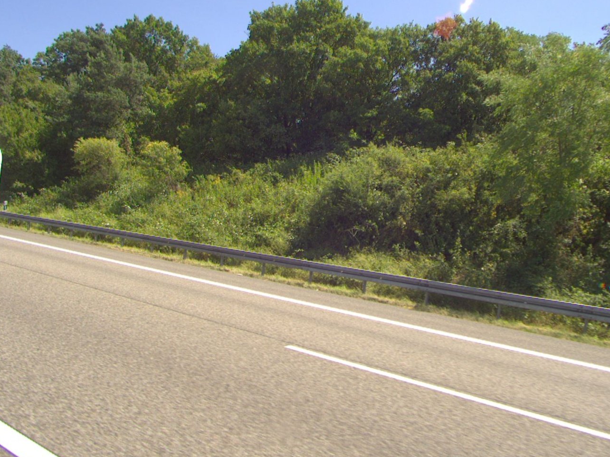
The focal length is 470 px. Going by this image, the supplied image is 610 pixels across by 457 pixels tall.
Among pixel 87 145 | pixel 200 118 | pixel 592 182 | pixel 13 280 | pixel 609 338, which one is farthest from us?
pixel 200 118

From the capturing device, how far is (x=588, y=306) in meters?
12.9

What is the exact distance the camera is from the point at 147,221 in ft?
79.7

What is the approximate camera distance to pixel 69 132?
34.7 meters

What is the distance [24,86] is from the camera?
156 feet

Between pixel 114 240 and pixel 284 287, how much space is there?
12.8 meters

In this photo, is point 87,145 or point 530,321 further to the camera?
point 87,145

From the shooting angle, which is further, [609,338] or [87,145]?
[87,145]

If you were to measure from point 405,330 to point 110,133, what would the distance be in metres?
31.9

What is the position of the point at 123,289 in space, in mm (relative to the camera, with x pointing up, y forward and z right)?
(-1205, 9664, -3669)

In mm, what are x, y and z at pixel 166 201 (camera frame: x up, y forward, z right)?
(1431, 26592, -7712)

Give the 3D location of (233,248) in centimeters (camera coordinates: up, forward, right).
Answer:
(-82, 1956, -294)

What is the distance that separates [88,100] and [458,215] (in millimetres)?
29332

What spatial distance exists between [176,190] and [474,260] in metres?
18.2

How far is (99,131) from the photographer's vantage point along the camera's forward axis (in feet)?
114

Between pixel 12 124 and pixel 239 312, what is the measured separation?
3503 cm

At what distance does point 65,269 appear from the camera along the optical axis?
11739mm

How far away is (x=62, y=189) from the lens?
32308 mm

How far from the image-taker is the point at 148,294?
9.38 m

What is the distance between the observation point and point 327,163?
26162 mm

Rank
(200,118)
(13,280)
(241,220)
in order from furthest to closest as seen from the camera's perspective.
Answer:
(200,118) → (241,220) → (13,280)

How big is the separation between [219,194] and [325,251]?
8.96 metres

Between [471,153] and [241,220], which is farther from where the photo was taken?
[241,220]
